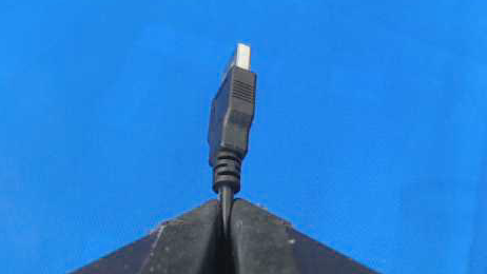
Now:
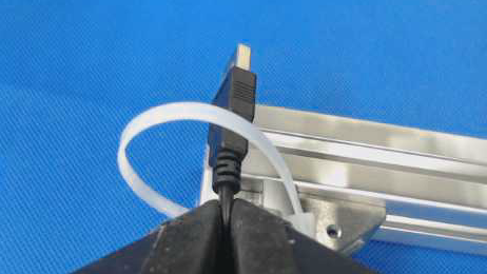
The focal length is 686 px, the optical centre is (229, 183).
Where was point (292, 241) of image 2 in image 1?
on the gripper
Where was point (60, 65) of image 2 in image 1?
[414, 21]
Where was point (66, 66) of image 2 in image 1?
[418, 22]
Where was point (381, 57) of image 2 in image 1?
out of view
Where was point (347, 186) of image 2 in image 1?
out of view
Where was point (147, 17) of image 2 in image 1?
out of view
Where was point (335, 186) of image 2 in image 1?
out of view
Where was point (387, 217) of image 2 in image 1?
out of view
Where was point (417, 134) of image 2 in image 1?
out of view
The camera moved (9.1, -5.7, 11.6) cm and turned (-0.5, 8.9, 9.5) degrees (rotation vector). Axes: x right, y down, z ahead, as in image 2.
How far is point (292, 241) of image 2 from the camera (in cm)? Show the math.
In image 1: it moves with the camera, so can't triangulate
Depth by eye ~ 12.1 cm
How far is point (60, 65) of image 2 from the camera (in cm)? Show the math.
In image 1: (414, 21)
Lens distortion: small
With the camera's turn undone = (414, 21) rotated by (0.5, -8.9, -9.5) degrees = (275, 0)
Disparity in x = 275 - 60 = 215 px
Pixels from centre = 275 - 229 = 46 px
Depth = (focal length * move right - pixels from centre * move ahead) / disparity = (686 * 9.1 - 46 * 11.6) / 215 = (6242.6 - 533.6) / 215 = 5709 / 215 = 26.6 cm
